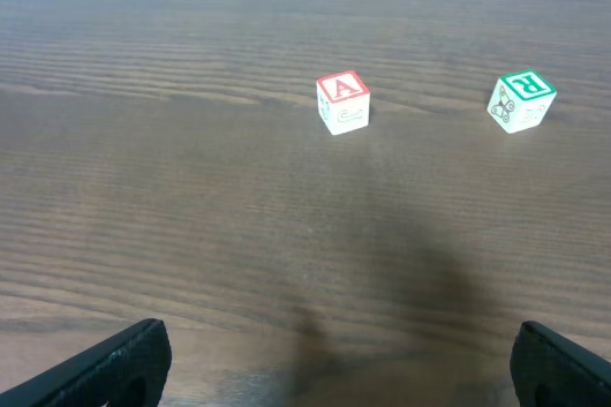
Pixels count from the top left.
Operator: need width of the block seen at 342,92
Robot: Maybe 39 millimetres.
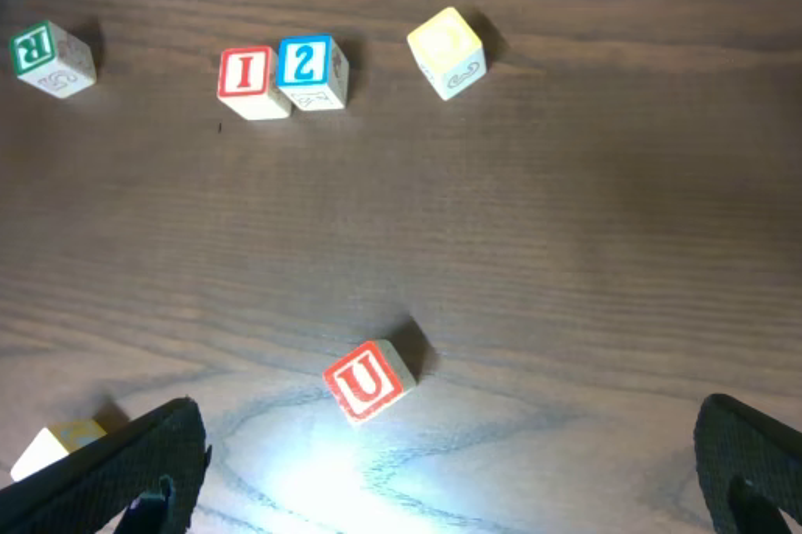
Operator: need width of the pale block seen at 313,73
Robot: Maybe 39 millimetres.
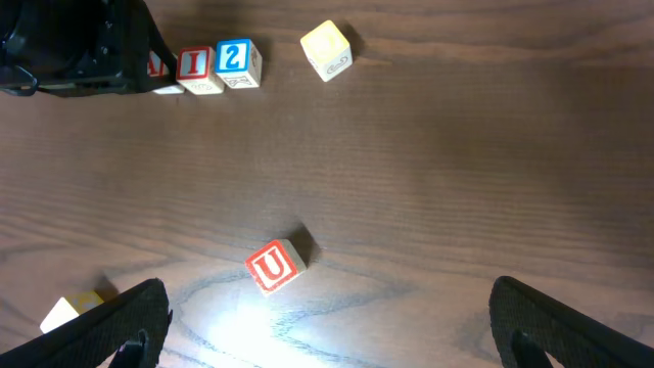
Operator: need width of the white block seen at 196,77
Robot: Maybe 32 millimetres.
